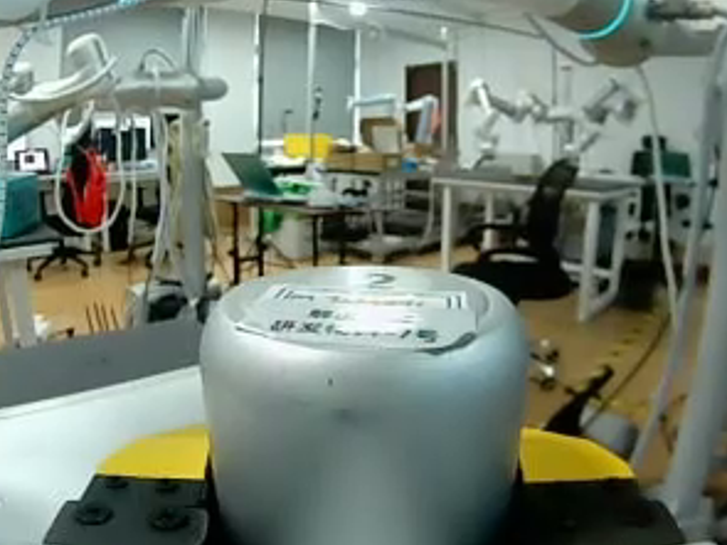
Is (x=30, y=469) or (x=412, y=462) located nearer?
(x=412, y=462)

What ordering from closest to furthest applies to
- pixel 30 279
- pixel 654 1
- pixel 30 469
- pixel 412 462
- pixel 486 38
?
1. pixel 412 462
2. pixel 30 469
3. pixel 654 1
4. pixel 30 279
5. pixel 486 38

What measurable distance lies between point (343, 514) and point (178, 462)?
3.9 cm

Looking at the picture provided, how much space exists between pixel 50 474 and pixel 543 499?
1.141ft

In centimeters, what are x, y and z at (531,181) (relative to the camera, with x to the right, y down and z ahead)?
(99.1, -52.5, 294.1)

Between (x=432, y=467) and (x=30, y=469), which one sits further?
(x=30, y=469)

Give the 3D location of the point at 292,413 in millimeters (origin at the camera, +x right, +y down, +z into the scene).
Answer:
(-9, 18, 66)

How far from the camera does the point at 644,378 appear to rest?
2.02 m

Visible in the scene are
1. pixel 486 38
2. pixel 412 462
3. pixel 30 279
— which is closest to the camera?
pixel 412 462

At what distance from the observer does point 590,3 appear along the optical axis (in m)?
0.53

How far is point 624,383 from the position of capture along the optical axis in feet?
6.25

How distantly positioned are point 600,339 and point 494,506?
2758 millimetres

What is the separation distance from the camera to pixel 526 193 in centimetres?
277.2

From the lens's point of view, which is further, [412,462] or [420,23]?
[420,23]

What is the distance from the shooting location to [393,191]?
14.741 ft

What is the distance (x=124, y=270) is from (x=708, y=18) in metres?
4.02

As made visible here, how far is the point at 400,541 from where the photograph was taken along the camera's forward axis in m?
0.07

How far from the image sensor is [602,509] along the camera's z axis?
73mm

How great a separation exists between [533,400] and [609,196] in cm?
139.1

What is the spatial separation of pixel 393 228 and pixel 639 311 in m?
2.25

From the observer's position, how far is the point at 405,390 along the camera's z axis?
6.5 cm

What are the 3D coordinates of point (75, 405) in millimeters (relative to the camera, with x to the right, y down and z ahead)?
(-249, 122, 396)

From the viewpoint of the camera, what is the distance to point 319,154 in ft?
14.92
